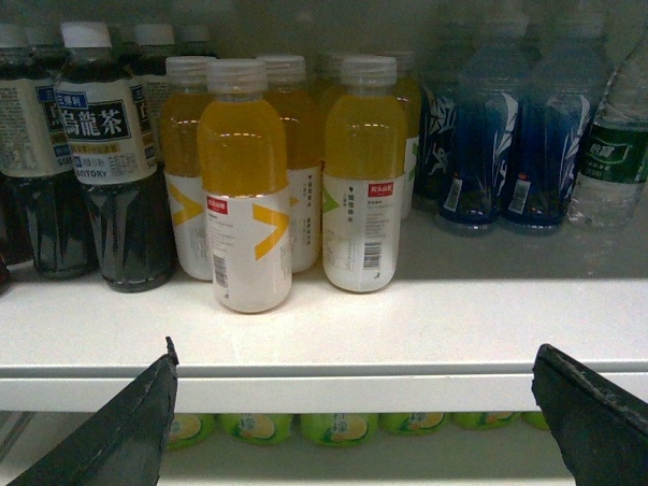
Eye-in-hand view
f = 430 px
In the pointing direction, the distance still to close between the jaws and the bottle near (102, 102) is 24.3 cm.
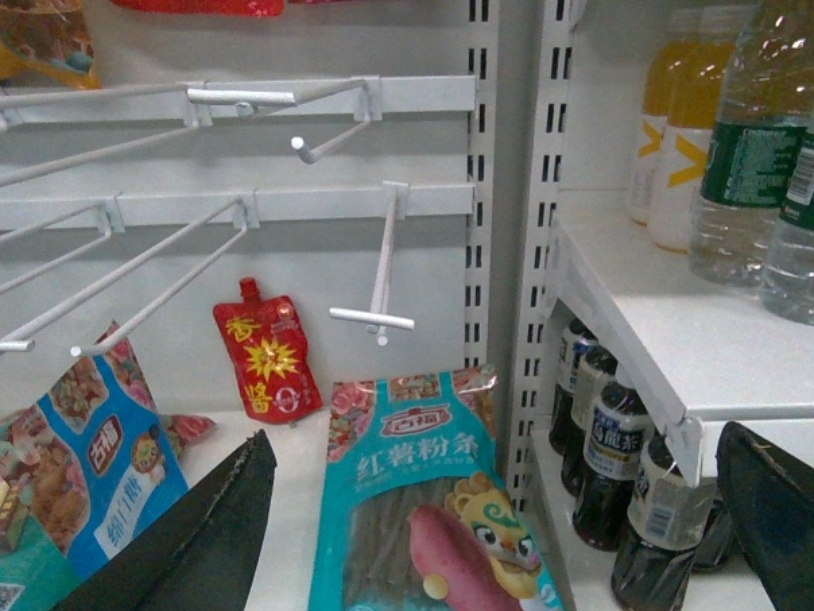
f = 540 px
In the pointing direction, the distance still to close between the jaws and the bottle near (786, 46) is 30.1 cm.
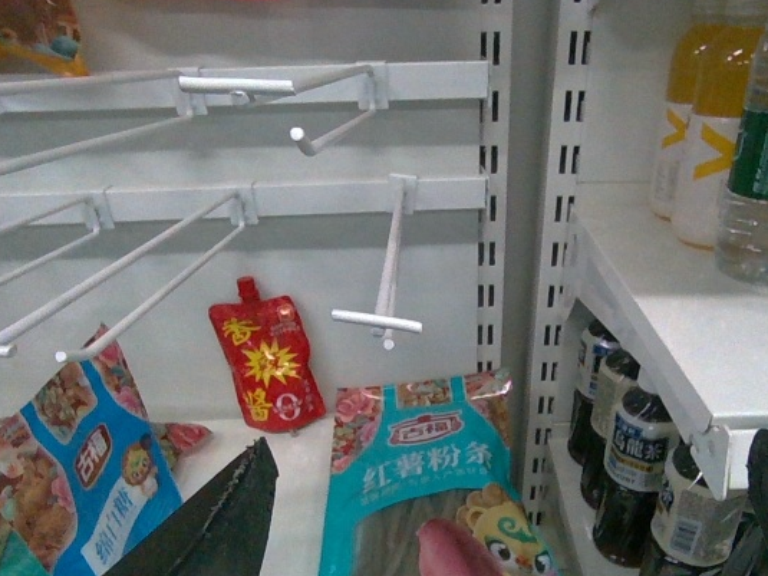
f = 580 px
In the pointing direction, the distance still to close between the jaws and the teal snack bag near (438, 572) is 20.5 cm.
